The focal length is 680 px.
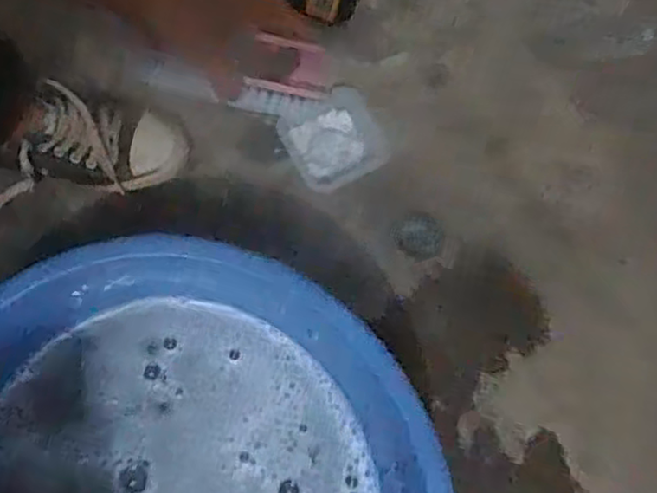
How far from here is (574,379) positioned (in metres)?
0.644

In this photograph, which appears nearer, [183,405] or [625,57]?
[183,405]

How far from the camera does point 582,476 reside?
2.059 feet

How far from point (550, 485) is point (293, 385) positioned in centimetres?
22.9

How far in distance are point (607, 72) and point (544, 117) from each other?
81mm

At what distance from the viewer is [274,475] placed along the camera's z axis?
1.814 ft

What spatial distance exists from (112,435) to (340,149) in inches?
12.96

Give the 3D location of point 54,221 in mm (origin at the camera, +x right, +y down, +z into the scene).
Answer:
(-264, -23, 626)

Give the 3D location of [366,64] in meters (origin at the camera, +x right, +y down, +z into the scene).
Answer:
(0.036, -0.184, 0.693)

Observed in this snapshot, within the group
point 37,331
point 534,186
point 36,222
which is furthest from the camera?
point 534,186

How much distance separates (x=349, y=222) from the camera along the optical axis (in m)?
0.662

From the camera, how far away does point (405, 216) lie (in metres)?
0.666

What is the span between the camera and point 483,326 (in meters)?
0.649

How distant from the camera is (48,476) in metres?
0.528

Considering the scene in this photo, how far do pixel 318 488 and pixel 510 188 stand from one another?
1.094ft

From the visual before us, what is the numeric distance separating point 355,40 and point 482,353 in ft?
1.051

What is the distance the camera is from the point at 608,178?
0.715 m

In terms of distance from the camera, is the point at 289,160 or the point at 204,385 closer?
the point at 204,385

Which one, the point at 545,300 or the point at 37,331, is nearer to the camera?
the point at 37,331

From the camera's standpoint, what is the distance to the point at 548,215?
69.2 centimetres

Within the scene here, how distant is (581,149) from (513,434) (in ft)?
0.929

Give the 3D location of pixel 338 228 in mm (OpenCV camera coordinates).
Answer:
(7, -18, 663)

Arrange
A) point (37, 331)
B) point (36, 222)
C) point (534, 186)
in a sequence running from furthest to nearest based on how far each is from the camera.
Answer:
point (534, 186) → point (36, 222) → point (37, 331)
